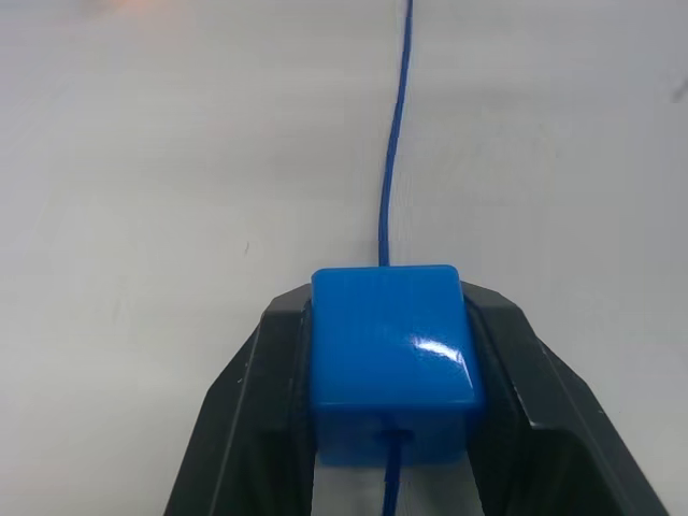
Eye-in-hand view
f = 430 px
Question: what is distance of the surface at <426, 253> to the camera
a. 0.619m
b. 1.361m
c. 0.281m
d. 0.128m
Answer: d.

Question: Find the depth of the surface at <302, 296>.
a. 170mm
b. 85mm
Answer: b.

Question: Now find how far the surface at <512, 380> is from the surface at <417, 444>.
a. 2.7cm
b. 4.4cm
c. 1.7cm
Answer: a.

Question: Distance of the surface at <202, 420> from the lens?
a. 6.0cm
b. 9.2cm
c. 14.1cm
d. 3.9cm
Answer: a.

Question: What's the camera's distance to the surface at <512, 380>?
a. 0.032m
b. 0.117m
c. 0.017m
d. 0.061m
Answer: d.

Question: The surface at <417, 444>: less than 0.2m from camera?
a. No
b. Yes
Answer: b.

